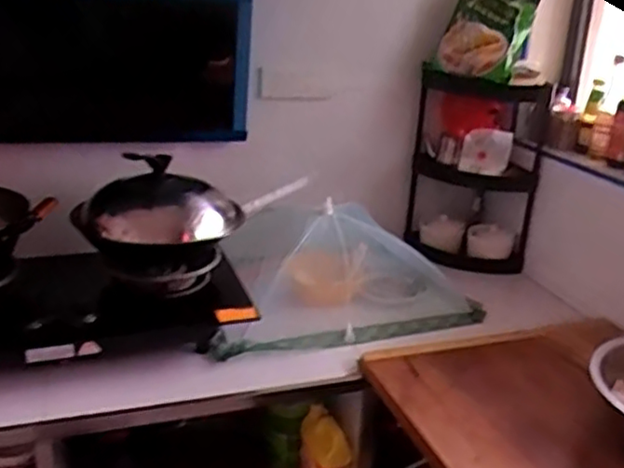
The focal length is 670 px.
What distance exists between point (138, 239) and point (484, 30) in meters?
0.939

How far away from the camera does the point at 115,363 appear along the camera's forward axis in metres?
1.292

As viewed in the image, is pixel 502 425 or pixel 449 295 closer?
pixel 502 425

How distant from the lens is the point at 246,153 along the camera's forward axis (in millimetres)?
1642

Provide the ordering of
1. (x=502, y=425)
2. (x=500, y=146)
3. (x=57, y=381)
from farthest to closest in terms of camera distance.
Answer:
(x=500, y=146), (x=57, y=381), (x=502, y=425)

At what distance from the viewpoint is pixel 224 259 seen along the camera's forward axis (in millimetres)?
1395

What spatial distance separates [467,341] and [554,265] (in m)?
0.416

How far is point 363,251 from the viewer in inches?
61.92

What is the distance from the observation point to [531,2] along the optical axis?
157.2 cm

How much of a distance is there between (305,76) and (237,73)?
231mm

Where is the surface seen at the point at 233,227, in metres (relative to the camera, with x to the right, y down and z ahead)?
(-0.166, -0.015, 1.412)

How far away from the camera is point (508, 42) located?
62.70 inches

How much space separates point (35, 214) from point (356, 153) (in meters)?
0.977

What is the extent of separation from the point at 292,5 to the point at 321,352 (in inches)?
30.92

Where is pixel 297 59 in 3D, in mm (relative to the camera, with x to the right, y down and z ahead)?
(-35, -424, 1619)

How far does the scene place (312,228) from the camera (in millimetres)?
1460

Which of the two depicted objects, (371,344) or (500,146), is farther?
(500,146)

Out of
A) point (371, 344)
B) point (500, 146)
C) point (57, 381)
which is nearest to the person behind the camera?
point (57, 381)

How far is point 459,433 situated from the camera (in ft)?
3.594

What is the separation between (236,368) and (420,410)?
389 mm

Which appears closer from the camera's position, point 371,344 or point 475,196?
point 371,344

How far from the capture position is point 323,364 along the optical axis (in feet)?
4.496

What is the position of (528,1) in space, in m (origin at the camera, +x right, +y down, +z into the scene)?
(0.510, -0.548, 1.573)
